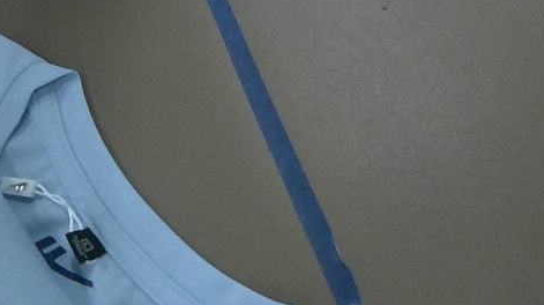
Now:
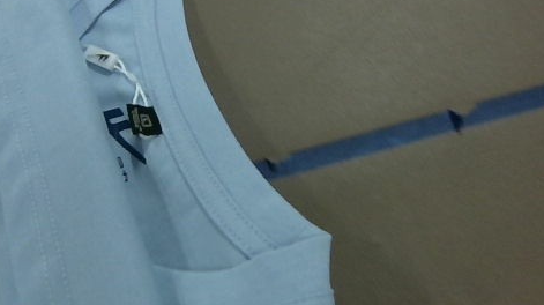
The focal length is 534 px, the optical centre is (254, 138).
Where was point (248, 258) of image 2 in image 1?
moved
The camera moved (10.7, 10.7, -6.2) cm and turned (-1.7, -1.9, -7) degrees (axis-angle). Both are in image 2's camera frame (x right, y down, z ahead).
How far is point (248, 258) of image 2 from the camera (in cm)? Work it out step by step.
Same point in image 1: it moved, so can't triangulate
Estimated depth ≈ 21.1 cm
